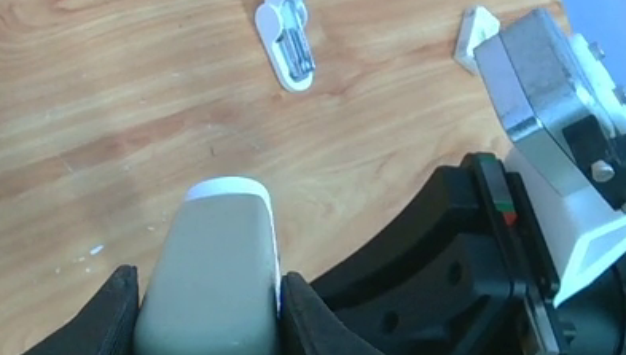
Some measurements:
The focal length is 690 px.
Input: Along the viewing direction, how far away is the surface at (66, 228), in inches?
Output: 15.0 inches.
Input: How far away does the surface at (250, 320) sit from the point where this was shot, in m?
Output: 0.118 metres.
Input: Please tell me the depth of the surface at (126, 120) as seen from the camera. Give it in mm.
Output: 419 millimetres.
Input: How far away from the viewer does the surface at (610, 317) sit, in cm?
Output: 24.9 centimetres.
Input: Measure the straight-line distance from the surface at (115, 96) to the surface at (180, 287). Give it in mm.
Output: 313 millimetres.
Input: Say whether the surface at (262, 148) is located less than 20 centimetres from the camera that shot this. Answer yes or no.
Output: No.
